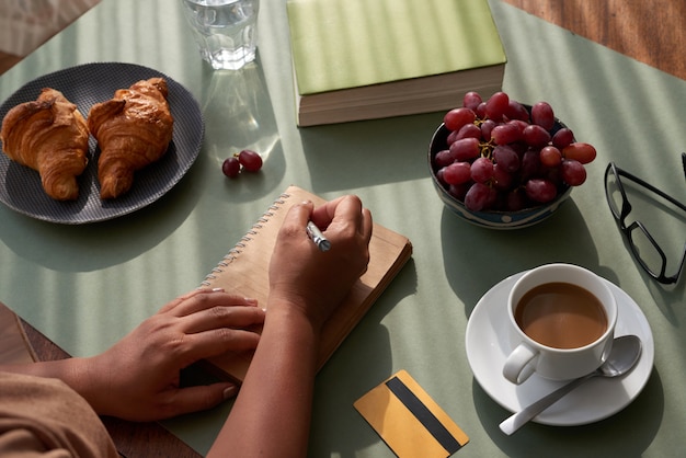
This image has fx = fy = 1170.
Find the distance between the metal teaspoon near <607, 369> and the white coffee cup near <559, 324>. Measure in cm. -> The distance is about 5.6 cm.
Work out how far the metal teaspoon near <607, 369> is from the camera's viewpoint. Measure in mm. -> Looks like 976 mm.
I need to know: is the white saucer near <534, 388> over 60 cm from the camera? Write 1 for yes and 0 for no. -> 1
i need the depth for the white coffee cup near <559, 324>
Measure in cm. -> 97.2 cm.
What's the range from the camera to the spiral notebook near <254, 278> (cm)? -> Maybe 108.4 cm.
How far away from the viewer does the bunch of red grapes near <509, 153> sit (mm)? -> About 1040 mm.
